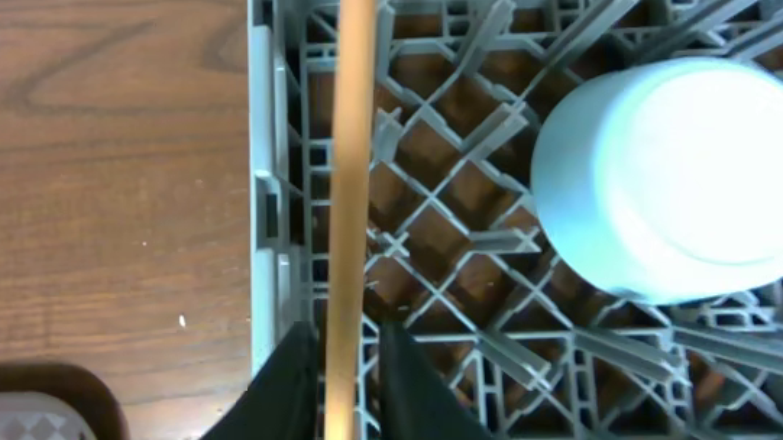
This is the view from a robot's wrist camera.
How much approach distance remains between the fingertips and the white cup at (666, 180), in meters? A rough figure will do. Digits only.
0.10
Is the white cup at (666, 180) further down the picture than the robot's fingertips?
no
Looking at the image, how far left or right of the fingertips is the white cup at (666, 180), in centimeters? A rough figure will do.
right by 13
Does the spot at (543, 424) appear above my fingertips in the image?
no
